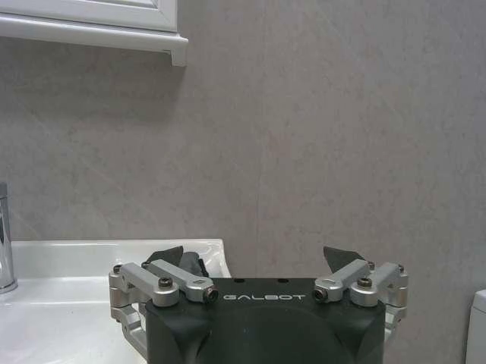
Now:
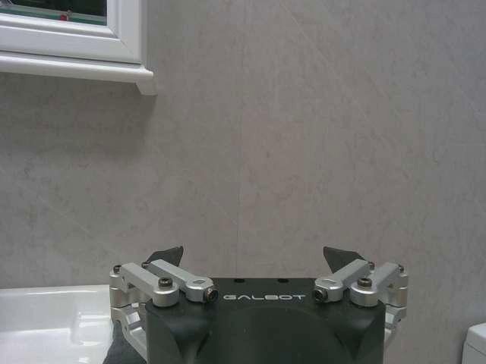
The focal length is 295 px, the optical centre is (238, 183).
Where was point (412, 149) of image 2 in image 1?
[422, 121]
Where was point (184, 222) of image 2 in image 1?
[210, 184]
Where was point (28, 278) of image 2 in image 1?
[70, 232]
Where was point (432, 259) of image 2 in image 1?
[440, 226]
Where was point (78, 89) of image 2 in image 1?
[116, 59]
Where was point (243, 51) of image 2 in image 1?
[264, 26]
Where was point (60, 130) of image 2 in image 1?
[99, 96]
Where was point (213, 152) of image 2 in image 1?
[236, 120]
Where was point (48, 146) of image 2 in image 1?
[89, 111]
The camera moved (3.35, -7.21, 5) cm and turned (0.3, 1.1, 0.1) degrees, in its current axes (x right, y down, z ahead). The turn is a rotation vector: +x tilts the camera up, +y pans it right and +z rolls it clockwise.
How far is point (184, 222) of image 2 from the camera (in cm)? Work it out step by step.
Same point in image 1: (210, 184)
Lens distortion: small
With the camera's turn undone = (210, 184) rotated by (-0.3, -1.1, -0.1) degrees = (204, 186)
Parallax in y = 186 − 222 = -36 px
Pixels from centre = 186 − 183 = 3 px
Depth = (focal length × move down − pixels from centre × move ahead) ÷ parallax = (295 × (-7.21) − 3 × 5) ÷ (-36) = (-2126.95 − 15) ÷ (-36) = -2141.95 ÷ (-36) = 59.5 cm
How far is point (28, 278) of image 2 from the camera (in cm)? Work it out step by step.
Same point in image 1: (70, 232)
Lens distortion: small
With the camera's turn undone = (70, 232) rotated by (-0.3, -1.1, -0.1) degrees = (62, 234)
Parallax in y = 234 − 278 = -44 px
Pixels from centre = 234 − 183 = 51 px
Depth = (focal length × move down − pixels from centre × move ahead) ÷ parallax = (295 × (-7.21) − 51 × 5) ÷ (-44) = (-2126.95 − 255) ÷ (-44) = -2381.95 ÷ (-44) = 54.1 cm
